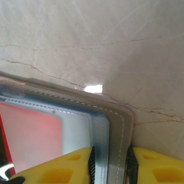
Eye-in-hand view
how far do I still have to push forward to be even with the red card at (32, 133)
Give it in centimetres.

Measured along the approach axis, the fingertips are short of the red card at (32, 133) by 1.6 centimeters.

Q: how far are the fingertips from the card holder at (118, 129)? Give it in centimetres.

From the end effector fingertips to the card holder at (118, 129) it is 1.7 centimeters.

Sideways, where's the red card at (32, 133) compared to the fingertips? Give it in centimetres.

Relative to the jaws, the side-to-side position of the red card at (32, 133) is 4.6 centimeters to the left.

